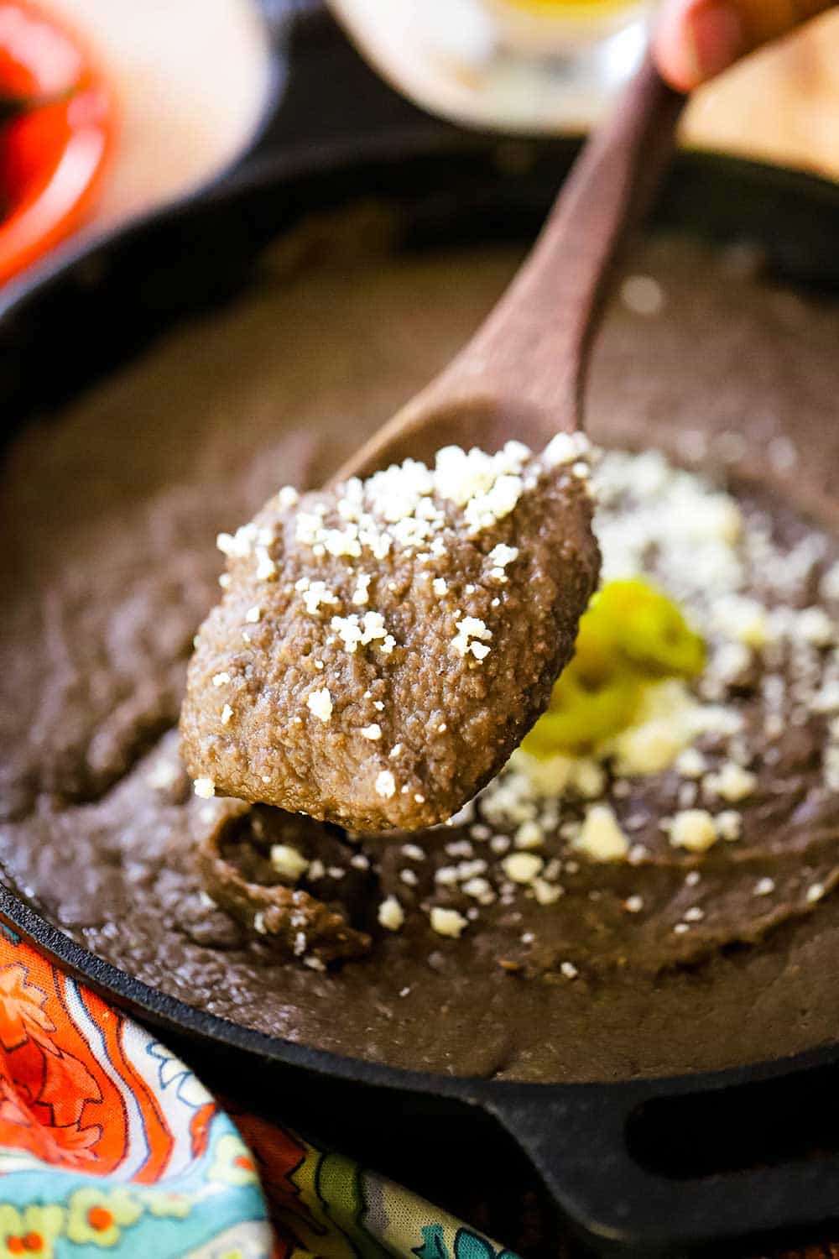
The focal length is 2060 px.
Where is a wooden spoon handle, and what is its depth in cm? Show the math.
Pixel: (571, 264)
Edges: (503, 397), (662, 80)
Apparent size = sqrt((662 - 503)**2 + (397 - 80)**2) = 355 px
Physical size ~ 8.6 cm
Depth = focal length * physical size / apparent size = 2060 * 8.6 / 355 = 49.9 cm
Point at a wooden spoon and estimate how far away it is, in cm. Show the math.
Pixel: (420, 592)
Edges: (289, 806), (678, 101)
Apparent size = sqrt((678 - 289)**2 + (806 - 101)**2) = 805 px
Physical size ~ 16.9 cm
Depth = focal length * physical size / apparent size = 2060 * 16.9 / 805 = 43.2 cm
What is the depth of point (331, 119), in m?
0.632
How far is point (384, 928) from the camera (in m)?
0.467
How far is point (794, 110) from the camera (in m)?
0.666
